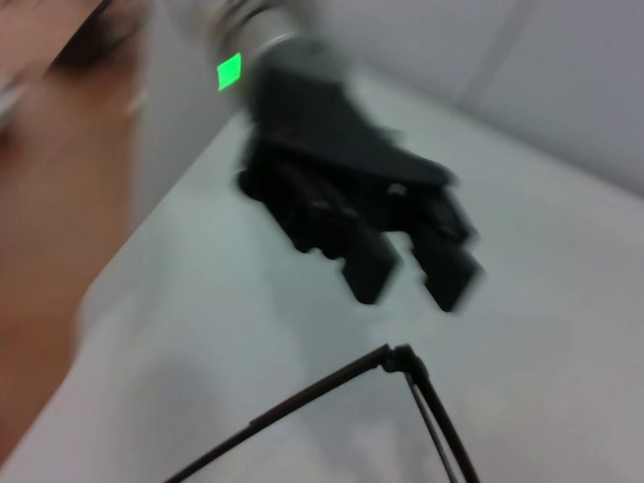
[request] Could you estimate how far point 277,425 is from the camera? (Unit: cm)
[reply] 36.9 cm
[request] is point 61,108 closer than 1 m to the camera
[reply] no
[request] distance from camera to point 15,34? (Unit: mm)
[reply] 1821 mm
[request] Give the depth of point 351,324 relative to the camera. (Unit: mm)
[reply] 436 mm
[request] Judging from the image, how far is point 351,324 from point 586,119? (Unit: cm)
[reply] 37.9 cm
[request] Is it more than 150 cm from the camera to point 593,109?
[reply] no
